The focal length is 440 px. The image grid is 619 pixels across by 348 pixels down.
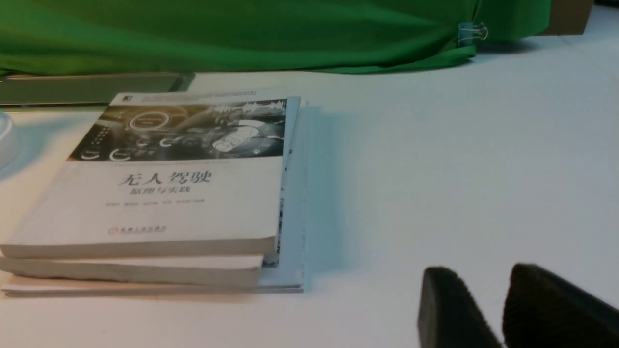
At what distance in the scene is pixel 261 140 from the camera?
14.00 inches

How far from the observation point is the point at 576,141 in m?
0.38

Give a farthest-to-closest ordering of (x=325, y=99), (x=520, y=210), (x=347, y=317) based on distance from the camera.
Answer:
(x=325, y=99)
(x=520, y=210)
(x=347, y=317)

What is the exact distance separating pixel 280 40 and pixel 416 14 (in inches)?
6.47

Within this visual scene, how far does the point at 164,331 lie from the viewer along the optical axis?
26.1cm

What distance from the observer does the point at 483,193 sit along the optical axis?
33.9 centimetres

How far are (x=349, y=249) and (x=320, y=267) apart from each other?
0.03 metres

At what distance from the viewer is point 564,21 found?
572mm

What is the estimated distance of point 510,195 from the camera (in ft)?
1.09

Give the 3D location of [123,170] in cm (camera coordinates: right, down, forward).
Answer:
(-13.8, -0.2, 33.6)

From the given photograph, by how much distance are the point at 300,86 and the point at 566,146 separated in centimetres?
29.0

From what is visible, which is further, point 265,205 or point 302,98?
point 302,98

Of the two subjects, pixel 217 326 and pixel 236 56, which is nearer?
pixel 217 326

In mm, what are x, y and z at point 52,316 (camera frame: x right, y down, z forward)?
(-158, 88, 278)

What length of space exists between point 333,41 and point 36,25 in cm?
37.3

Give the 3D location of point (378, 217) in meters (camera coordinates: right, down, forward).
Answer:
(0.051, 0.032, 0.327)

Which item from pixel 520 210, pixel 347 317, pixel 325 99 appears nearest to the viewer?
pixel 347 317

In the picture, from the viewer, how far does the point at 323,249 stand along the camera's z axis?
0.30 m

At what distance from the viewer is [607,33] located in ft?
1.91

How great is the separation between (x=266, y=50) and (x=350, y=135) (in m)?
0.20

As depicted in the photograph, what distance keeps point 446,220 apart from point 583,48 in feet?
1.25

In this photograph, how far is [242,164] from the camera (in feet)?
1.08

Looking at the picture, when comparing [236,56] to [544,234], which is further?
[236,56]
